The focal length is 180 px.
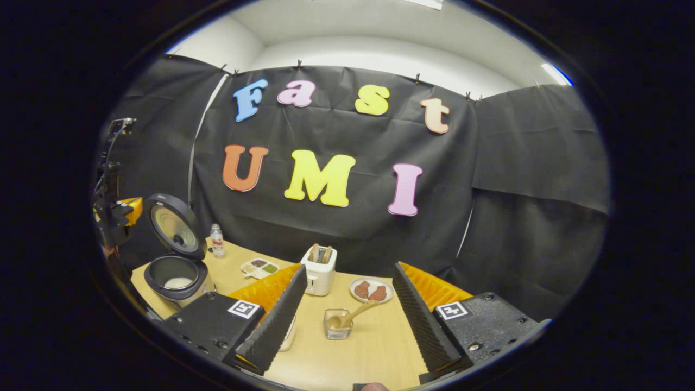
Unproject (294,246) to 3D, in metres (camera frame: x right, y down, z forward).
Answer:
(-0.320, 0.305, 0.934)

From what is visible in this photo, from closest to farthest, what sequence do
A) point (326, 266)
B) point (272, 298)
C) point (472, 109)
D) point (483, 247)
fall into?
point (272, 298) → point (326, 266) → point (483, 247) → point (472, 109)

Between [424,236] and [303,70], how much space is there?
57.30 inches

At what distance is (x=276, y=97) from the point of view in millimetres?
869

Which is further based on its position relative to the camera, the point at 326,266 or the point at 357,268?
the point at 357,268

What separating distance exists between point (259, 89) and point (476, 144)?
1.50 m

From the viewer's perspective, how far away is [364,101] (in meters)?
0.92

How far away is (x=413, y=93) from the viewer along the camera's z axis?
2.994 ft

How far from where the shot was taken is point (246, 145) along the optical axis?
2.875 feet

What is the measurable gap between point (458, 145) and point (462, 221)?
533 millimetres

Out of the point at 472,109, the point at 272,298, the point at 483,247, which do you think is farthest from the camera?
the point at 472,109

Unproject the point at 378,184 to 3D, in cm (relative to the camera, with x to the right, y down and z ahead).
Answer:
(15.0, -8.9, 93.2)

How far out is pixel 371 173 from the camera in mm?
941

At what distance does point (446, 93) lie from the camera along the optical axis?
888mm

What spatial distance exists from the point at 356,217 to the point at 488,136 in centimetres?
101.2

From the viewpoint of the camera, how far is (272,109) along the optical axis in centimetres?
87.5

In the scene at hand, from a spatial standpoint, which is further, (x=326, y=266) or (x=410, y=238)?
(x=410, y=238)

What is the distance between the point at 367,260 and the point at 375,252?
7.1 cm

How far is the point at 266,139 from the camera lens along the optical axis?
2.928 ft

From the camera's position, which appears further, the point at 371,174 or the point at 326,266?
the point at 371,174

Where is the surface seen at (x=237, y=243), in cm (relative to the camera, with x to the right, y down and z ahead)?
(-71.7, 31.4, 90.7)

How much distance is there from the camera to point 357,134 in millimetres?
934

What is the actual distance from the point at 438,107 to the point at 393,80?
364 mm
